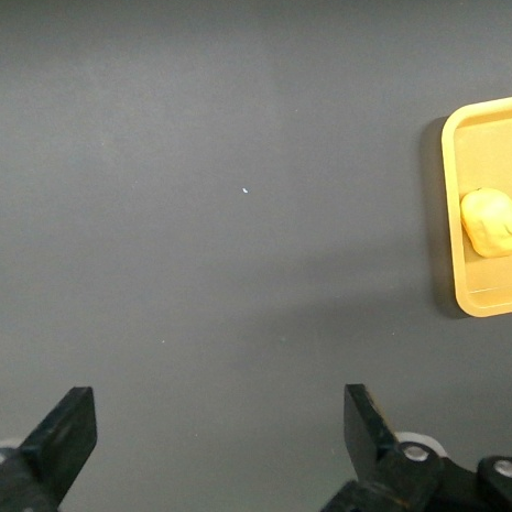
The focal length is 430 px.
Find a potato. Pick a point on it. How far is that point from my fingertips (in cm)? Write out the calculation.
Where the fingertips would meet: pixel (221, 413), depth ≈ 16.4 cm
Potato: pixel (492, 220), depth ≈ 48.9 cm
Ahead = object depth - fingertip depth = 48.9 - 16.4 = 32.5 cm
Right of the fingertips ≈ 29.3 cm
Down from the fingertips ≈ -9.9 cm
Distance = √(ahead² + right² + down²) = √(32.5² + 29.3² + (-9.9)²) = 44.9 cm
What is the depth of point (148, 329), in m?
0.556
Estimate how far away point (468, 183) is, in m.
0.528
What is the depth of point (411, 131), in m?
0.519
